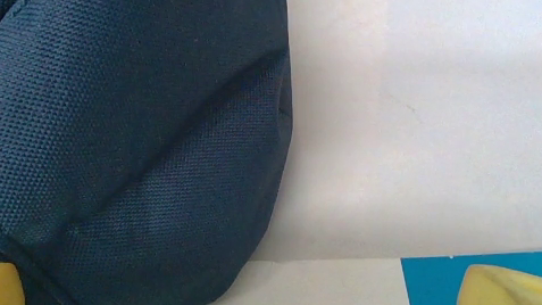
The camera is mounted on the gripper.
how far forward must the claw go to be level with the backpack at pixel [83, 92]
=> 2.2 centimetres
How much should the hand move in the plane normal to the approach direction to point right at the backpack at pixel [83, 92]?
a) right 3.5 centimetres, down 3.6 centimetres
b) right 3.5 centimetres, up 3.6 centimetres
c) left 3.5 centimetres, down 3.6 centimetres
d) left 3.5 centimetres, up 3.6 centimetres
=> d) left 3.5 centimetres, up 3.6 centimetres
